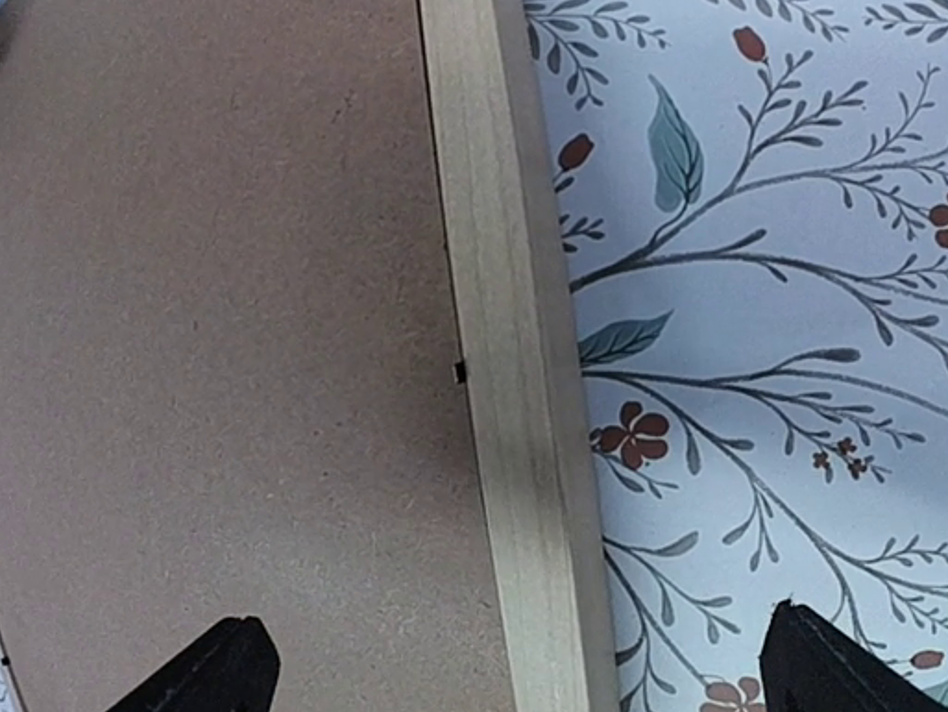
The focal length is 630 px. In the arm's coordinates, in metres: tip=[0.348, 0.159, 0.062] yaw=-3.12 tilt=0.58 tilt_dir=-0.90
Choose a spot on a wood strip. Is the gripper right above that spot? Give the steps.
Wood strip: pixel (512, 298)
Where the gripper would land: (574, 581)
Error right in the image ~ -0.013 m
Error up in the image ~ 0.060 m
Image right, in the arm's axes = (cos(yaw), sin(yaw)) = (cos(-3.12), sin(-3.12)) = (-1.000, -0.022)
Image up, in the arm's axes = (-sin(yaw), cos(yaw)) = (0.022, -1.000)
Move = error right * image right + error up * image up = -0.013 * (-1.000, -0.022) + 0.060 * (0.022, -1.000) = (0.014, -0.060) m
New position = tip + move = (0.348, 0.159) + (0.014, -0.060) = (0.362, 0.099) m
Length of the move = sqrt(0.014**2 + (-0.060)**2) = 0.062 m
Lined up (within 0.02 m)? 0.062 >= 0.02, so no
